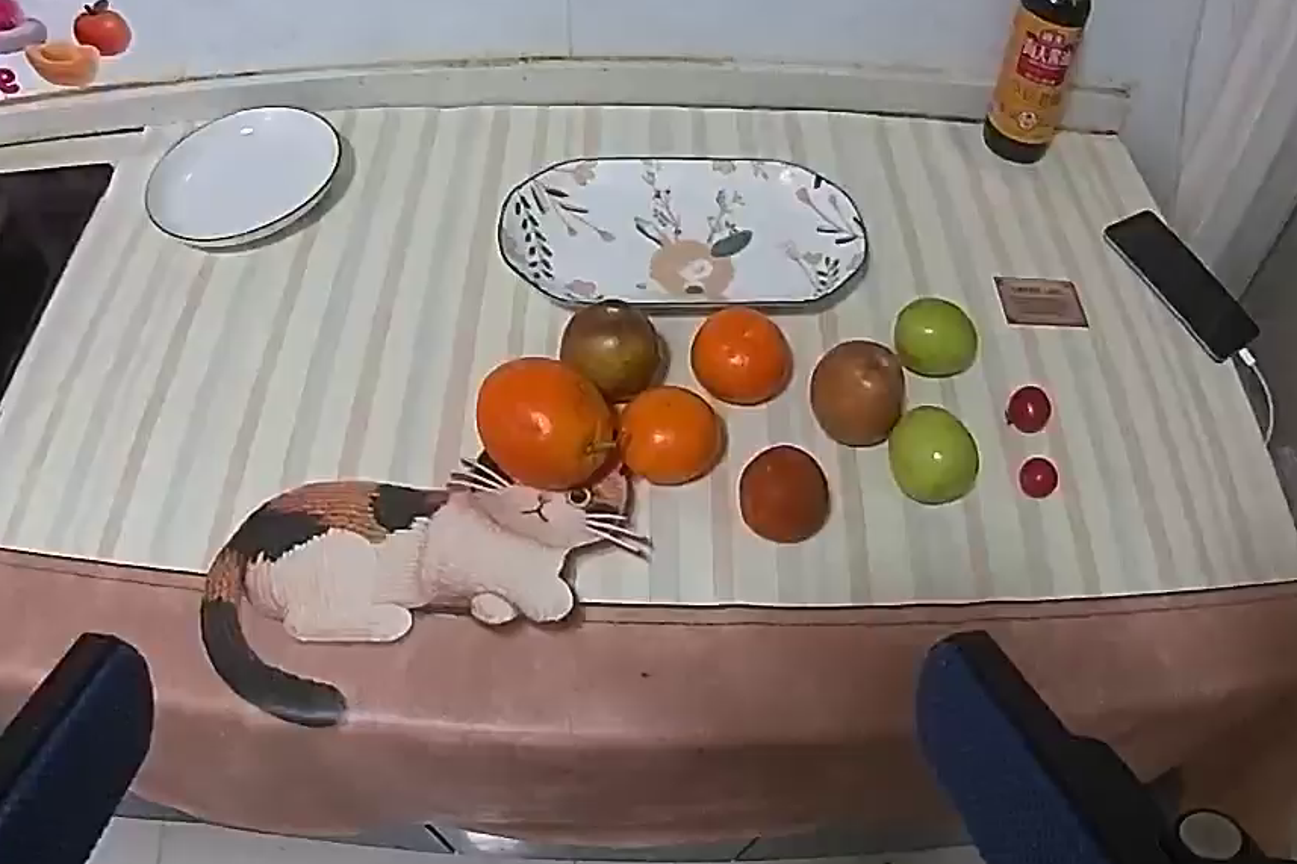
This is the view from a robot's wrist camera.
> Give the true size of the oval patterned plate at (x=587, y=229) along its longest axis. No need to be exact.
0.28 m.
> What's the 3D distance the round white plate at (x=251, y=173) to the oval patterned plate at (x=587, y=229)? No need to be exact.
0.31 m.
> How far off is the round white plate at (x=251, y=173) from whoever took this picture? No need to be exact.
0.78 m.
